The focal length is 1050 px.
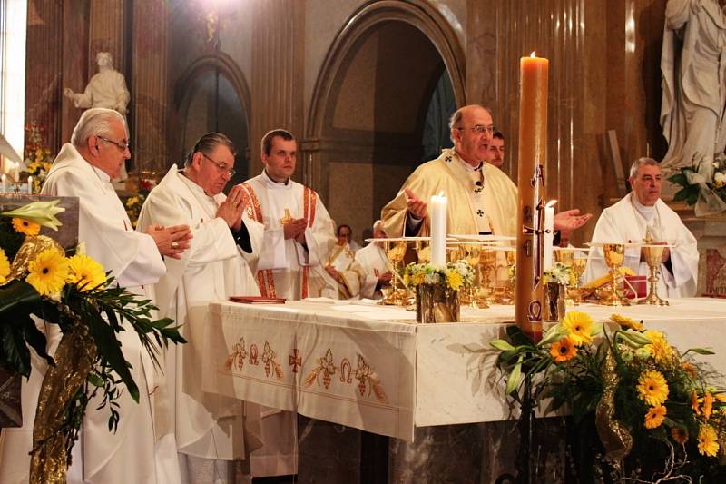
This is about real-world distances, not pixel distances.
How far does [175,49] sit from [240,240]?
42.9 ft

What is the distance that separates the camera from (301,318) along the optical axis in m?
3.53

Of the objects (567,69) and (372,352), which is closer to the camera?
(372,352)

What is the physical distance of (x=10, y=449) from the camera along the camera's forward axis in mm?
3990

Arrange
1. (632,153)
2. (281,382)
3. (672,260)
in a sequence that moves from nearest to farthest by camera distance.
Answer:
(281,382), (672,260), (632,153)

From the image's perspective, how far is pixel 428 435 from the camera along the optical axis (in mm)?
3500

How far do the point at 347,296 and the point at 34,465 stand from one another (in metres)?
3.72

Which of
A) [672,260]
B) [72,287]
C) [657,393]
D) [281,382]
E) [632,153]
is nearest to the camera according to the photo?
[72,287]

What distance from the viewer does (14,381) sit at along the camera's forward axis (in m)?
2.48

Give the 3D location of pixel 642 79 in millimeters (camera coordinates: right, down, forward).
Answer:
(2245, -1303, 8414)

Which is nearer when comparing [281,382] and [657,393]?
[657,393]

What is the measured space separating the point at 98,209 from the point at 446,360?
1875mm

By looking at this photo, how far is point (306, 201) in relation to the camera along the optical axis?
254 inches

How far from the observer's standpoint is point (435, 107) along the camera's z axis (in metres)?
16.2

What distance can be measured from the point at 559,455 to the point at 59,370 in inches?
71.4

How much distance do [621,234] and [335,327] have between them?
300 centimetres

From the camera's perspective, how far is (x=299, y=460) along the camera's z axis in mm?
4082

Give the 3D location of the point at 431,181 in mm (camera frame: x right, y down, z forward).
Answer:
(309, -274, 4730)

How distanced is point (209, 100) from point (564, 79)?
33.7 feet

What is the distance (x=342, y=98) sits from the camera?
12398 millimetres

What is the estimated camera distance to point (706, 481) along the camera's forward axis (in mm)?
3258

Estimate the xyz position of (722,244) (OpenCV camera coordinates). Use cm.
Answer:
(267, 2, 780)

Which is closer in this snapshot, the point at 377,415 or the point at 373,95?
the point at 377,415
